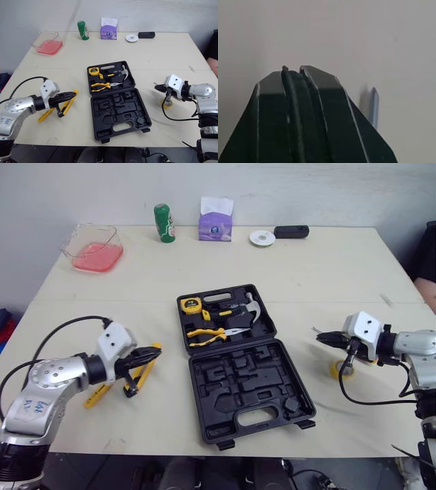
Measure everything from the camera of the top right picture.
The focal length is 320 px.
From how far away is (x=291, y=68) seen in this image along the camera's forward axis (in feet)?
0.451

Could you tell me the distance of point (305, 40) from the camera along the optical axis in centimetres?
14.6

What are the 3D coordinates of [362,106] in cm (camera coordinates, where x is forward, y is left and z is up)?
(15.0, -1.5, -1.1)

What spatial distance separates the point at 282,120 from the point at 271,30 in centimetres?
7.9

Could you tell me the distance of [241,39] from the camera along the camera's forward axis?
0.130m

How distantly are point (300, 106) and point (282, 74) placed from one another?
1.6cm

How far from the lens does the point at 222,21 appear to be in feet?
0.422

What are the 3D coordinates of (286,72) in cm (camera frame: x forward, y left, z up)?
(8.2, 1.0, 0.2)

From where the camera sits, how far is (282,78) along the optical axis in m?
0.082

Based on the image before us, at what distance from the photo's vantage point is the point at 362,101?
0.496ft

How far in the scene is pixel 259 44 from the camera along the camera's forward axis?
5.27 inches

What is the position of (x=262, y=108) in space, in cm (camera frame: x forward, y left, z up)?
(6.9, 1.4, -0.6)

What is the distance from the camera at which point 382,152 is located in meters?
0.068

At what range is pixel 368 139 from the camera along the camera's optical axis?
0.069 m
